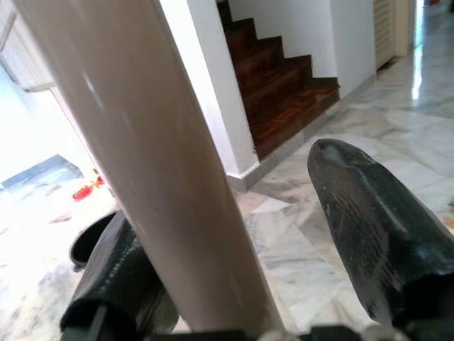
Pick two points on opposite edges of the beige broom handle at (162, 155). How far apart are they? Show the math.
True size ≈ 2.6 cm
Opposite edges: (109, 184), (208, 132)
Apparent size = √((208 − 109)² + (184 − 132)²) = 112 px
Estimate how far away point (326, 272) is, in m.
0.970
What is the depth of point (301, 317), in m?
0.879
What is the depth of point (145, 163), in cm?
6.0
